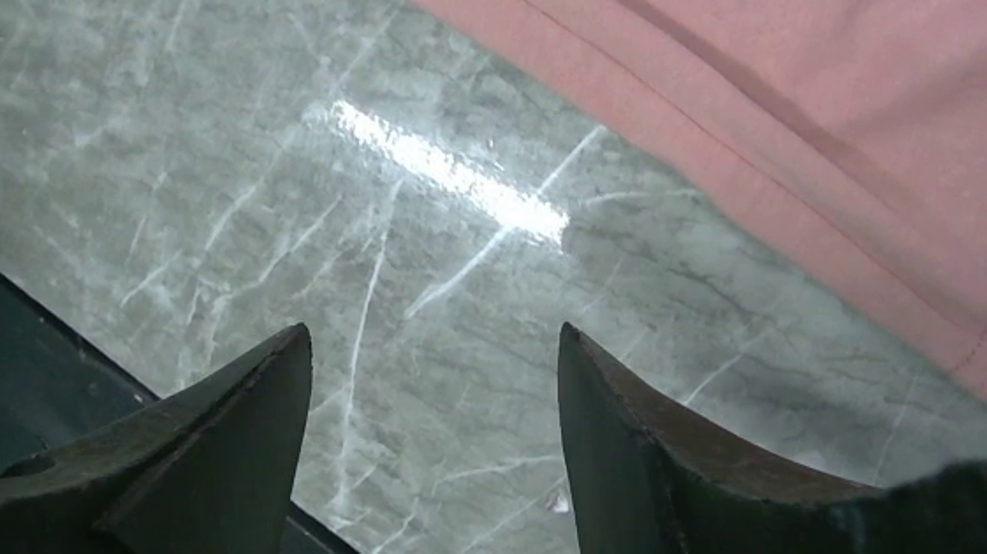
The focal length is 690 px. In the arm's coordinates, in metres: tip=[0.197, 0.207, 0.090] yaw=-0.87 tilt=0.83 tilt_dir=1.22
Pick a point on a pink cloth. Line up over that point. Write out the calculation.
Pink cloth: at (776, 11)
Spot straight below the gripper: (560, 277)
Gap right in the picture ≈ 0.057 m
Gap up in the picture ≈ 0.076 m
Picture right, in the arm's axes = (cos(yaw), sin(yaw)) = (cos(-0.87), sin(-0.87)) = (0.645, -0.764)
Picture up, in the arm's axes = (-sin(yaw), cos(yaw)) = (0.764, 0.645)
Move = gap right × picture right + gap up × picture up = 0.057 × (0.645, -0.764) + 0.076 × (0.764, 0.645) = (0.095, 0.005) m
New position = tip + move = (0.197, 0.207) + (0.095, 0.005) = (0.292, 0.212) m
Length of the move = √(0.095² + 0.005²) = 0.095 m
Lined up already (within 0.02 m)? 0.095 ≥ 0.02, so no
